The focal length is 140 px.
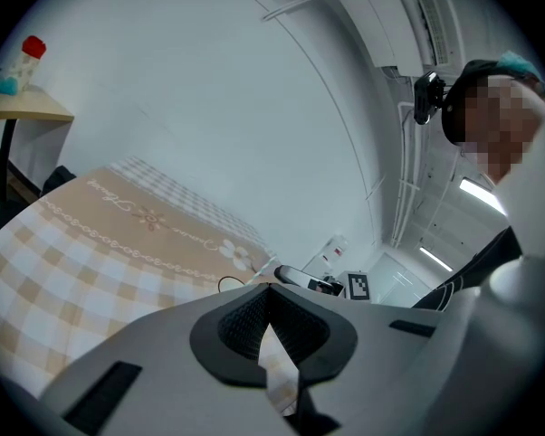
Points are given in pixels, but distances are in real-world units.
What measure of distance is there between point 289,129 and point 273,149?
197 millimetres

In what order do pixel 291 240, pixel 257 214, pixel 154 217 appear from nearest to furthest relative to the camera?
pixel 154 217 → pixel 257 214 → pixel 291 240

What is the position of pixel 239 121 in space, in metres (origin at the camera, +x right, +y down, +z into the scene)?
(-0.207, -0.614, 0.745)

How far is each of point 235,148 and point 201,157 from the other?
9.07 inches

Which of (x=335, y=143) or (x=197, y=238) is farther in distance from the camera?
(x=335, y=143)

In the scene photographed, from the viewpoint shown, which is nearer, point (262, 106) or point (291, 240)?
point (262, 106)

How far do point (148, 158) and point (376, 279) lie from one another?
4.986 meters

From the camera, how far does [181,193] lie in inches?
25.32

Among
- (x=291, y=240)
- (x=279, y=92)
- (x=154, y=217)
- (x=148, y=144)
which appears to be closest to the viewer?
(x=154, y=217)

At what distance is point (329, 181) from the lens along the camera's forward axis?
1.374 metres

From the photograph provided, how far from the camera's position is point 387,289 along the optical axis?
9.407 feet

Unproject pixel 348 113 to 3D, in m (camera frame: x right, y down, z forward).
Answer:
(0.758, -1.032, 1.060)

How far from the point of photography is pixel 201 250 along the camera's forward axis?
0.416 metres

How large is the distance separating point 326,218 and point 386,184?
1631mm

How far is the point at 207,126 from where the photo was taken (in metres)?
0.678

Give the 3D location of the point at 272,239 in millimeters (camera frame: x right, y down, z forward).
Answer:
(5, 218, 1382)

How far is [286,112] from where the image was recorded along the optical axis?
836mm

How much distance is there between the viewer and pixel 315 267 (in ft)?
6.595

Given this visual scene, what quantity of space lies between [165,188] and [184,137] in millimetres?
357

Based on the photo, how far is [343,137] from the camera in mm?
1183

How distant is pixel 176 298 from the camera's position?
21.9 cm

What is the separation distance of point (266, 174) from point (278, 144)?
243 mm

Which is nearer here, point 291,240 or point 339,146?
point 339,146
